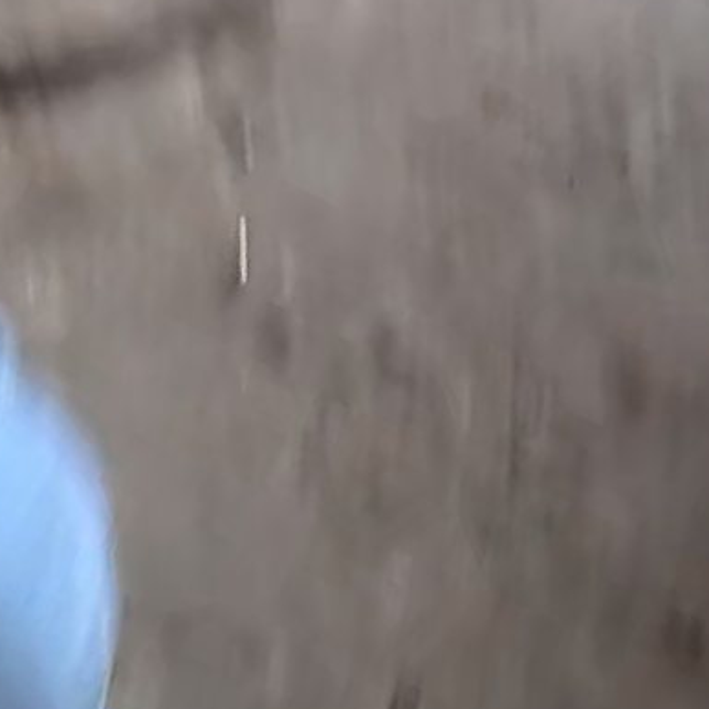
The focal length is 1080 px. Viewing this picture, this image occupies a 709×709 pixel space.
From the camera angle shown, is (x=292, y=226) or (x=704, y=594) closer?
(x=704, y=594)

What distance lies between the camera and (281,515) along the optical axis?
0.66 m

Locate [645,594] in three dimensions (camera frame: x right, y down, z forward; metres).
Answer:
(0.165, 0.136, 0.591)

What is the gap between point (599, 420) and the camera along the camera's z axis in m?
0.66

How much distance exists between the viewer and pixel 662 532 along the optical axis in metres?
0.61

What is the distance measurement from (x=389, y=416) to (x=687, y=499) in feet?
0.65

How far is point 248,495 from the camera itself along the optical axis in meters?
0.68

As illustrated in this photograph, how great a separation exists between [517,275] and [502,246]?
0.119 feet

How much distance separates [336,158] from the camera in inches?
35.23

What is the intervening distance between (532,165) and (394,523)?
13.76 inches

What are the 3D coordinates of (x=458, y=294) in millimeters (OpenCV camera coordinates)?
(74, -42, 758)

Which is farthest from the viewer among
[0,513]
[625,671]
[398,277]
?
[398,277]

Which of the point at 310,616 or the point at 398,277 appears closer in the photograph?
the point at 310,616

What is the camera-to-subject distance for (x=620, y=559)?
0.61 meters

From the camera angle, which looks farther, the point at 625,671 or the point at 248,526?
the point at 248,526

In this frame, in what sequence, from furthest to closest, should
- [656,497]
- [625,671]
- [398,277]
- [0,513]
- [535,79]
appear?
[535,79] > [398,277] > [656,497] > [625,671] > [0,513]

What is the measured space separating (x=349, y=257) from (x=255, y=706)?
0.35 m

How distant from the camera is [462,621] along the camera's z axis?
59.7cm

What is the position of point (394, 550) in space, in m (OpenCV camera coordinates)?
(0.024, 0.115, 0.628)

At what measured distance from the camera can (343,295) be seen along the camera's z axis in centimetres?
78.9

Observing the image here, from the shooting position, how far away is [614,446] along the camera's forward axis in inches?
25.41

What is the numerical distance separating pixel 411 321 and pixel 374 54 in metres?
0.35

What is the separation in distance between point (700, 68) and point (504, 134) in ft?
0.64
